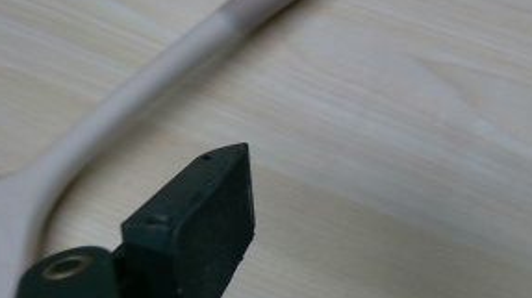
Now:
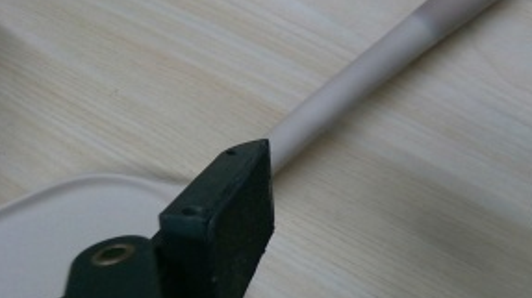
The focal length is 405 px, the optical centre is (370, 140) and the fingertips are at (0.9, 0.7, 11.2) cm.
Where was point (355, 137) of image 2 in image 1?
[174, 125]
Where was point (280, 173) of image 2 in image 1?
[95, 160]
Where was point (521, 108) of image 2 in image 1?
[323, 88]
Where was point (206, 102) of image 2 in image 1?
[27, 104]
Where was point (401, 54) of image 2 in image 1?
[206, 43]
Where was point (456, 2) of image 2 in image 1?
out of view
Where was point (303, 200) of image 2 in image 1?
[123, 186]
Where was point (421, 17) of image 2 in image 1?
[225, 11]
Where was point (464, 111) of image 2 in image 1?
[273, 95]
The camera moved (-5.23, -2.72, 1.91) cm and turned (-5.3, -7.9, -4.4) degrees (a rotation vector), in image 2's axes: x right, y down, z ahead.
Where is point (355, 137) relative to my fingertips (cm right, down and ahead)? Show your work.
Same point in image 1: (174, 125)
Lens distortion: small
Without the rotation = (174, 125) rotated by (5.3, 7.9, 4.4) degrees = (241, 77)
Shift in x = 241 - 355 = -114 px
Pixels from centre = 241 - 370 = -129 px
Depth = (focal length * move right - pixels from centre * move ahead) / shift = (405 * (-5.23) - (-129) * 1.91) / (-114) = (-2118.15 - (-246.39)) / (-114) = -1871.76 / (-114) = 16.4 cm
Right of the camera = (x - centre x) * depth / focal length = (355 - 370) * 16.4 / 405 = -0.6 cm
Down from the camera = (y - centre y) * depth / focal length = (137 - 140) * 16.4 / 405 = -0.1 cm
Offset = (right, down, depth) - fingertips = (-0.6, -0.1, 16.4) - (0.9, 0.7, 11.2) = (-1.5, -0.8, 5.2) cm
Is that point where the fingertips would close? no
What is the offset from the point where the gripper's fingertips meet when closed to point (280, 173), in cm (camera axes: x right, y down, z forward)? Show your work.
Same point in image 1: (95, 160)
Lens distortion: small
Without the rotation = (95, 160) rotated by (5.3, 7.9, 4.4) degrees = (170, 105)
Shift in x = 170 - 280 = -110 px
Pixels from centre = 170 - 370 = -200 px
Depth = (focal length * move right - pixels from centre * move ahead) / shift = (405 * (-5.23) - (-200) * 1.91) / (-110) = (-2118.15 - (-382)) / (-110) = -1736.15 / (-110) = 15.8 cm
Right of the camera = (x - centre x) * depth / focal length = (280 - 370) * 15.8 / 405 = -3.5 cm
Down from the camera = (y - centre y) * depth / focal length = (173 - 140) * 15.8 / 405 = 1.3 cm
Offset = (right, down, depth) - fingertips = (-3.5, 1.3, 15.8) - (0.9, 0.7, 11.2) = (-4.4, 0.6, 4.6) cm
Is that point where the fingertips would close? no
